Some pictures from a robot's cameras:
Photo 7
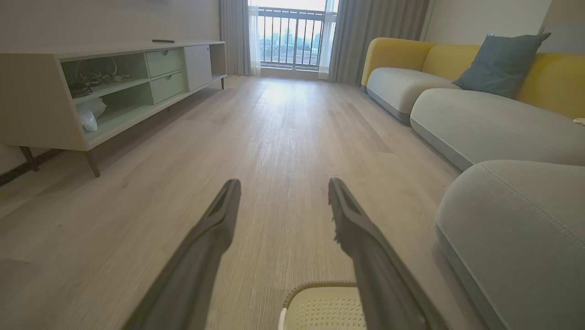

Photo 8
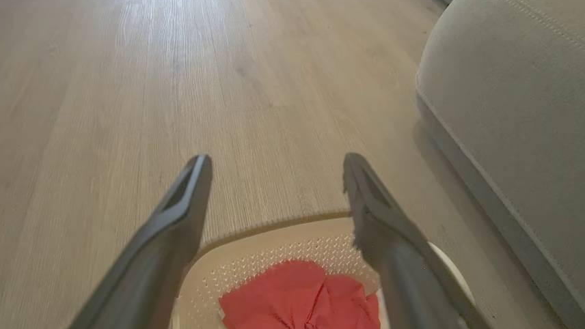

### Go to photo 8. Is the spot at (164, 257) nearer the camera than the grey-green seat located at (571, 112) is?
Yes

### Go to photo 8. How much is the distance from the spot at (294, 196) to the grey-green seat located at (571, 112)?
~41.4 cm

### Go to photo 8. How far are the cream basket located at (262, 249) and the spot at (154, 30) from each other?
That's roughly 82.3 cm.

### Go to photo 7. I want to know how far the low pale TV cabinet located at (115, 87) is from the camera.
Close to 99.5 cm.

